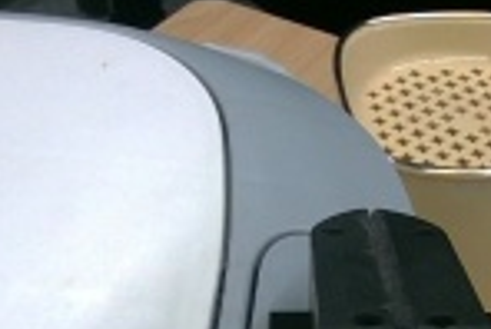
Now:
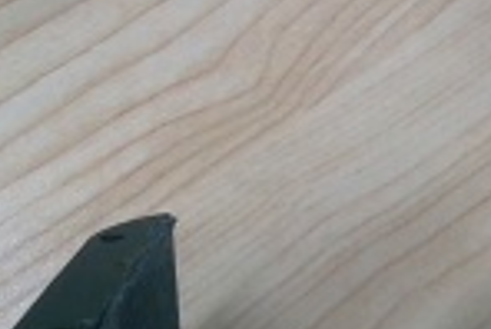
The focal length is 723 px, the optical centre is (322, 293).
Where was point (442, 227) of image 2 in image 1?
out of view
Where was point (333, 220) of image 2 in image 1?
out of view
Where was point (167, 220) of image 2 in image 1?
on the gripper
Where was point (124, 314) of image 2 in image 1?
on the gripper
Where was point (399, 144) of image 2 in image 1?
out of view
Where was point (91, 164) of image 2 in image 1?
out of view
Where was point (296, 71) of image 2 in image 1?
out of view
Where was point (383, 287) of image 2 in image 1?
out of view
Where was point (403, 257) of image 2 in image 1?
out of view
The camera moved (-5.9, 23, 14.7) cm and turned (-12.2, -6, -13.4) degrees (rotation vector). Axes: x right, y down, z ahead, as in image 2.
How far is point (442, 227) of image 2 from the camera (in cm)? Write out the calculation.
Same point in image 1: out of view, so can't triangulate
Depth ≈ 12.3 cm
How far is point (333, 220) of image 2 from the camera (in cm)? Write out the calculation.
Same point in image 1: out of view, so can't triangulate
Depth ≈ 12.2 cm
